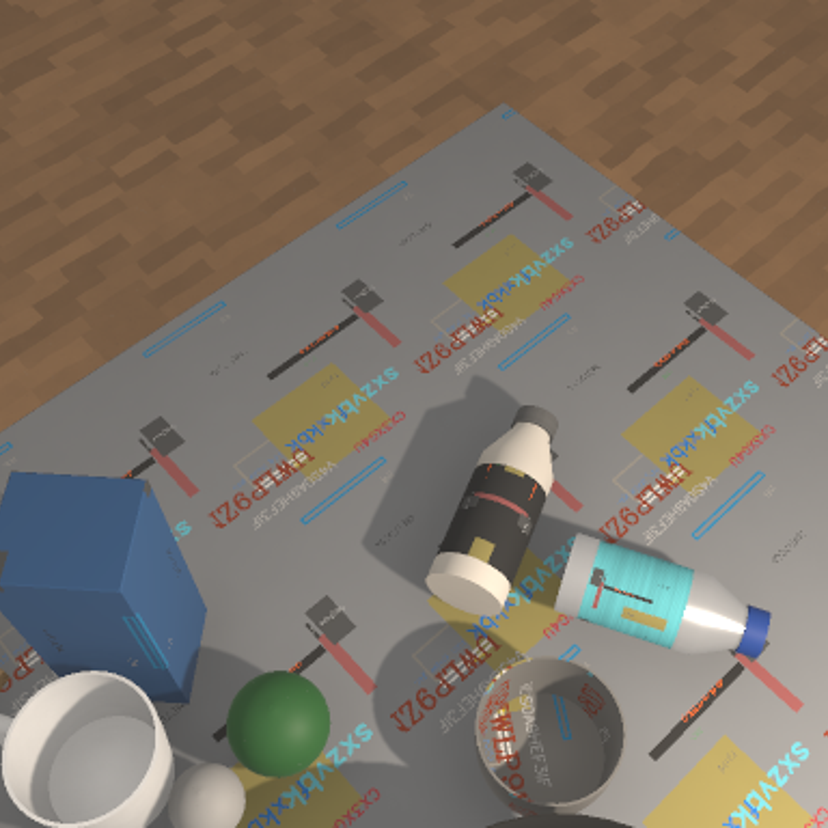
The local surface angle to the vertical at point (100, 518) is 90°.
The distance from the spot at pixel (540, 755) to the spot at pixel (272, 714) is 16 centimeters.
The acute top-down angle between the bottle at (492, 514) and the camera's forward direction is 24°.
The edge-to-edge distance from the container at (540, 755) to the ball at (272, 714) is 8 centimeters.
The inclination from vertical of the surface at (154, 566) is 0°.
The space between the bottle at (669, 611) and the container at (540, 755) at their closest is 4 centimeters.
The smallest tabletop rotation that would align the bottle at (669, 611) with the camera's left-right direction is 20°.
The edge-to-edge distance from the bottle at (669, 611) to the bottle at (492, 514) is 3 centimeters.
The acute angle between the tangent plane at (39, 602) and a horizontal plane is 90°.
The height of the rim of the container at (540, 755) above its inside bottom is 5 centimeters.
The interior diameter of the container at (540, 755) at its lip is 8 centimeters.
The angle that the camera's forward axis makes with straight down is 32°.
